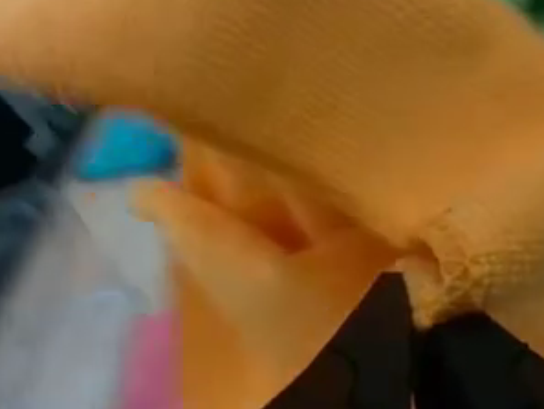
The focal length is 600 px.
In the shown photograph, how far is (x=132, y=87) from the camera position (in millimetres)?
104

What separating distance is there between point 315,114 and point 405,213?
2.3 centimetres

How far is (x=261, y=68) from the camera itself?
0.338ft

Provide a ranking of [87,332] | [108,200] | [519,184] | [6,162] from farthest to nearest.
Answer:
[6,162] → [108,200] → [87,332] → [519,184]

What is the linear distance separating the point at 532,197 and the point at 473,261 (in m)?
0.015

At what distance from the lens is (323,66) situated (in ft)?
0.337

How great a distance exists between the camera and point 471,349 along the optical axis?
7.2 cm

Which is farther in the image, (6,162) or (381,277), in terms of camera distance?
(6,162)

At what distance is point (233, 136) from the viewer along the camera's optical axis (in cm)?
10.5

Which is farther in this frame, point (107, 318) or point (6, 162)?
point (6, 162)

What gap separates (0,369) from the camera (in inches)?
19.78

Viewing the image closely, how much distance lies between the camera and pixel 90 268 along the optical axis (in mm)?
544

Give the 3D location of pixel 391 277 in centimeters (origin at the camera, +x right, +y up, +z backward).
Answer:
(2.0, -1.3, -10.0)

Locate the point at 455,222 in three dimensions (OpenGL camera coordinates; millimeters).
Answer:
(28, -3, -88)

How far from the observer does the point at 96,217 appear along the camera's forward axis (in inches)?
23.63

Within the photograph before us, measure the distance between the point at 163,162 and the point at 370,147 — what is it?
51.6 centimetres

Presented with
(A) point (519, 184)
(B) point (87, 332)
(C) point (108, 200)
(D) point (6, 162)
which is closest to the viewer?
(A) point (519, 184)

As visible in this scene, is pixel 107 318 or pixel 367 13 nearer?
pixel 367 13

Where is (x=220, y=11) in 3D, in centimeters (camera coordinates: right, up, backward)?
(-0.8, 3.2, -10.2)

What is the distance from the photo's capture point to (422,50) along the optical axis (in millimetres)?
99

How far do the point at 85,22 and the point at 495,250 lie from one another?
0.248 ft

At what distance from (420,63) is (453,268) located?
0.119 ft
